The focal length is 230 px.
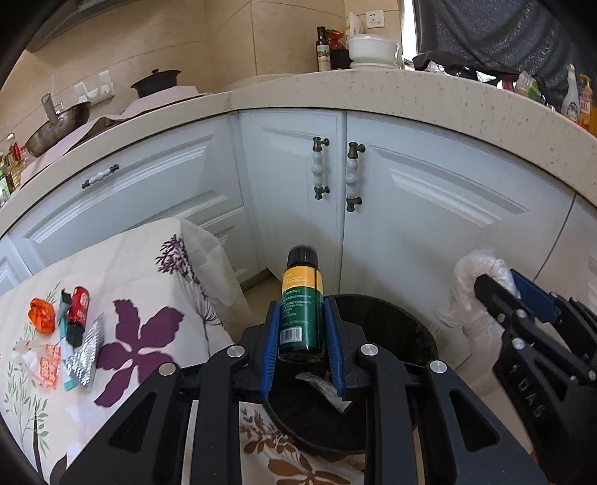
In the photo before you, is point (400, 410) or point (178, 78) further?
point (178, 78)

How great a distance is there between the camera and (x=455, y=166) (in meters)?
0.215

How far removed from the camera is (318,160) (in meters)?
0.368

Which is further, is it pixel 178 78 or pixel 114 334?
pixel 178 78

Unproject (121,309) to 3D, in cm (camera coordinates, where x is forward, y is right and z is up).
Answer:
(17.1, -18.0, -5.9)

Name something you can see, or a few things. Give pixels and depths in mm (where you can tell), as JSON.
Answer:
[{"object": "small dark bottle", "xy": [300, 302], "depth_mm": 112}, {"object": "stone counter", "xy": [410, 97], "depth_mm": 190}, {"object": "red can", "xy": [78, 304]}, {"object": "black trash bin", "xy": [407, 328], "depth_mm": 347}, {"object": "floral cloth", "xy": [142, 268], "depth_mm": 218}, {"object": "silver foil pack", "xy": [88, 349]}]

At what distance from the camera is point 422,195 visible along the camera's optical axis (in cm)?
27.6

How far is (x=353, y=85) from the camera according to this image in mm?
239

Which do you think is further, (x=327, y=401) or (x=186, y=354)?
(x=327, y=401)

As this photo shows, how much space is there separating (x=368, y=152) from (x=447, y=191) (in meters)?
0.133

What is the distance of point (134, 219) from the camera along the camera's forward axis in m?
0.510

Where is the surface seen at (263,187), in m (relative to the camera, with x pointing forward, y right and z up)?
(0.637, -0.109, 0.183)

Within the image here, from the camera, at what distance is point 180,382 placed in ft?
0.206

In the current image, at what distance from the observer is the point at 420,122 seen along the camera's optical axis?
0.219m

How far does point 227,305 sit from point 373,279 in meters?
0.295

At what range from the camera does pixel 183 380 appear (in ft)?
0.215

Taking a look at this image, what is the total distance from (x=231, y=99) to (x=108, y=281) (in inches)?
21.41

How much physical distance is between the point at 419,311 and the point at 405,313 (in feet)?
0.132
